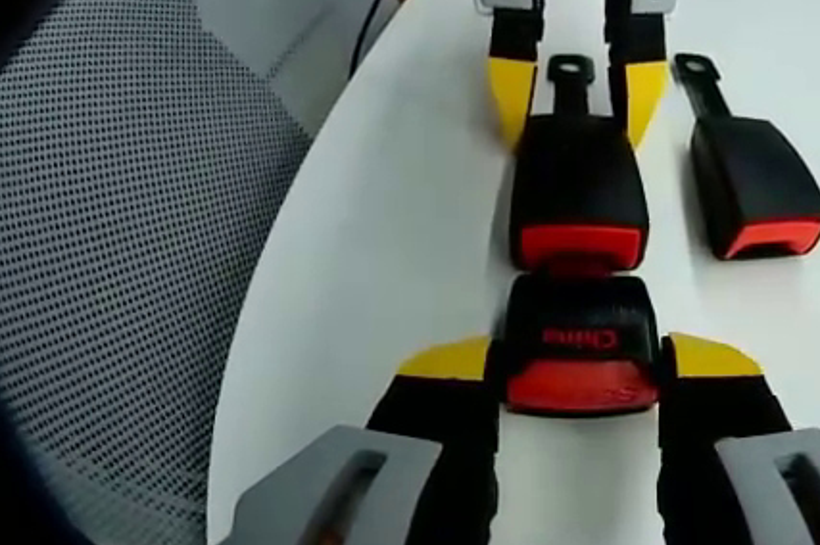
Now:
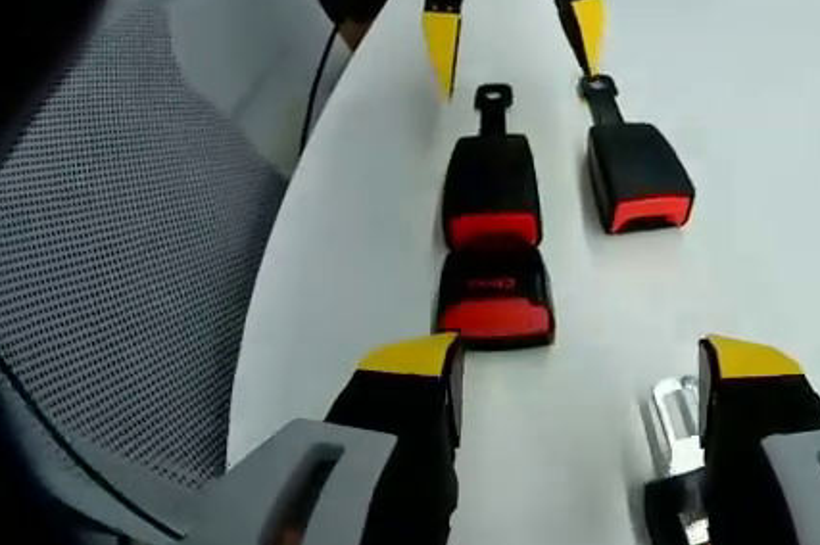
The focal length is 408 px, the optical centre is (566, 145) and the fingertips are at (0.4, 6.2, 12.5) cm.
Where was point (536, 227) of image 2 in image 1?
[640, 246]
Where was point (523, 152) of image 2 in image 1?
[619, 143]
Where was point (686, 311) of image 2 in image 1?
[806, 362]
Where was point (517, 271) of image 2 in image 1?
[617, 314]
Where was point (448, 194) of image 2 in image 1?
[519, 189]
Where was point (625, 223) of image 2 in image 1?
[743, 248]
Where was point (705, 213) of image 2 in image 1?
out of view
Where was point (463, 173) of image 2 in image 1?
[539, 164]
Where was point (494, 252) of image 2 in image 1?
[584, 278]
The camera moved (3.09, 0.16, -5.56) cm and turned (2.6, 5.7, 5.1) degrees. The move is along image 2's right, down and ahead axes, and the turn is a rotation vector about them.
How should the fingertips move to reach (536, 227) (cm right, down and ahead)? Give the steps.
Same point in image 1: (640, 246)
Lens distortion: small
Corrected for the turn = (640, 246) rotated by (-2.6, -5.7, -5.1) degrees = (609, 259)
Shift in x = 609 - 536 = 73 px
Pixels from centre = 609 - 566 = 43 px
Depth = (focal length * move right - pixels from centre * move ahead) / shift = (408 * 3.09 - 43 * (-5.56)) / 73 = (1260.72 - (-239.08)) / 73 = 1499.8 / 73 = 20.5 cm
Right of the camera = (x - centre x) * depth / focal length = (536 - 566) * 20.5 / 408 = -1.5 cm
Down from the camera = (y - centre y) * depth / focal length = (227 - 145) * 20.5 / 408 = 4.1 cm
Offset = (right, down, depth) - fingertips = (-1.5, 4.1, 20.5) - (0.4, 6.2, 12.5) = (-1.9, -2.1, 8.0) cm
Between the fingers? no
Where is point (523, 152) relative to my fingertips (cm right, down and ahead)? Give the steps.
Same point in image 1: (619, 143)
Lens distortion: small
Corrected for the turn = (619, 143) rotated by (-2.6, -5.7, -5.1) degrees = (579, 159)
Shift in x = 579 - 523 = 56 px
Pixels from centre = 579 - 566 = 13 px
Depth = (focal length * move right - pixels from centre * move ahead) / shift = (408 * 3.09 - 13 * (-5.56)) / 56 = (1260.72 - (-72.28)) / 56 = 1333 / 56 = 23.8 cm
Right of the camera = (x - centre x) * depth / focal length = (523 - 566) * 23.8 / 408 = -2.5 cm
Down from the camera = (y - centre y) * depth / focal length = (152 - 145) * 23.8 / 408 = 0.4 cm
Offset = (right, down, depth) - fingertips = (-2.5, 0.4, 23.8) - (0.4, 6.2, 12.5) = (-2.9, -5.8, 11.3) cm
Between the fingers? no
